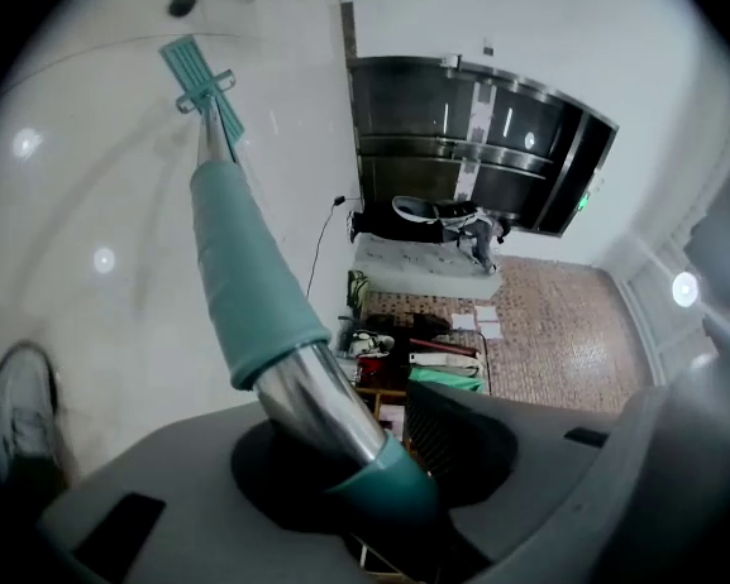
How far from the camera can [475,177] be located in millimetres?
2014

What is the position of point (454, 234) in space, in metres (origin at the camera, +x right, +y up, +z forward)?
(0.857, 0.552, 1.668)

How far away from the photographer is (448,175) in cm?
204.7

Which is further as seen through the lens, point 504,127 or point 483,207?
point 483,207

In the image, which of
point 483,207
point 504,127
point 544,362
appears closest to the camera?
point 504,127

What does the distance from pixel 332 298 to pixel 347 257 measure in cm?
56.5

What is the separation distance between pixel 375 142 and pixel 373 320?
201.5cm

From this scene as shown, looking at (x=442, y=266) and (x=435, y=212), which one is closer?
(x=435, y=212)

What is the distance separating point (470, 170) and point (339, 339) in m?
2.53

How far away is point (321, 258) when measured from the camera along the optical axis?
125.5 centimetres

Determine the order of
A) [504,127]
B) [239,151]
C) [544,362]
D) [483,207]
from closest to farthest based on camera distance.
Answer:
[239,151]
[504,127]
[544,362]
[483,207]

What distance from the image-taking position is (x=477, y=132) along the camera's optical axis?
5.102 ft

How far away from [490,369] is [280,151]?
8.341 feet

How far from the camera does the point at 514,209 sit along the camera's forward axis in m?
2.25

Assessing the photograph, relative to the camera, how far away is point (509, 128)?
1406 mm

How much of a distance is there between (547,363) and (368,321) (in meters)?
2.27

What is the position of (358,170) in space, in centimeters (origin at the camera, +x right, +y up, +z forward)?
(-9.2, 150.1, 210.3)

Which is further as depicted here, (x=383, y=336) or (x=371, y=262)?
(x=371, y=262)

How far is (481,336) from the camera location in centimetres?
199.5

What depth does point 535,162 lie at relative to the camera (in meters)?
1.60

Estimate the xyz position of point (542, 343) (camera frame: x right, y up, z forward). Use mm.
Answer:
(2251, -680, 1847)

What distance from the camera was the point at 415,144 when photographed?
181.7cm

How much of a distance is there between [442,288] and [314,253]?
1.68 m
